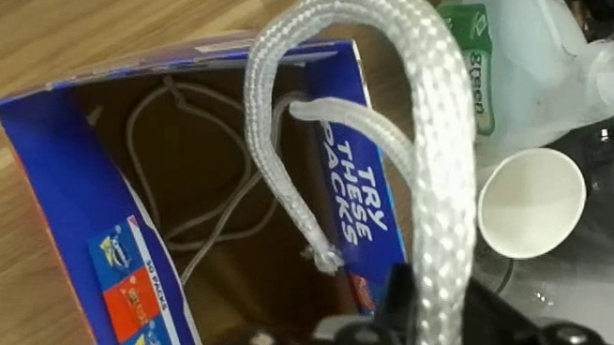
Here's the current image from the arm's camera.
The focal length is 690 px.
check: width of the white paper cup < 60mm?
=> No.
The white paper cup and the spray bottle: which of them is farther from the lens?
=> The white paper cup.
